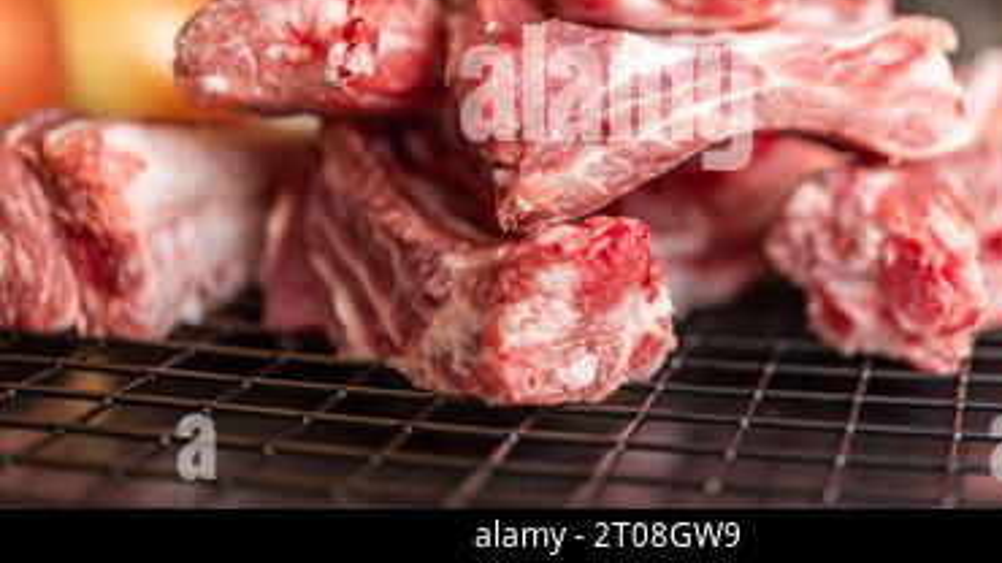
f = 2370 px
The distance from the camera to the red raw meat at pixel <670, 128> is 20.5 inches.
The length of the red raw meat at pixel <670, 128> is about 4.3 inches.
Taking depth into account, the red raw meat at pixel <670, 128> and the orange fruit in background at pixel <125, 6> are 11.0 inches apart.
